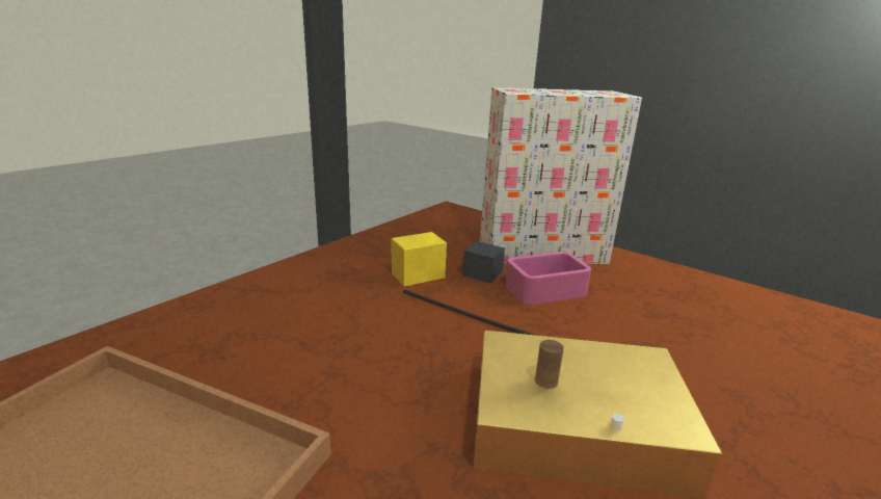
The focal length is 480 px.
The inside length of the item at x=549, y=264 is 7 cm.
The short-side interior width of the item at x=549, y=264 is 4 cm.
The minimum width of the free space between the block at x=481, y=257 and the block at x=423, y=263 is 2 cm.
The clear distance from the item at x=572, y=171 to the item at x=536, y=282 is 3 cm.
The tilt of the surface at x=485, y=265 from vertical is 0°.
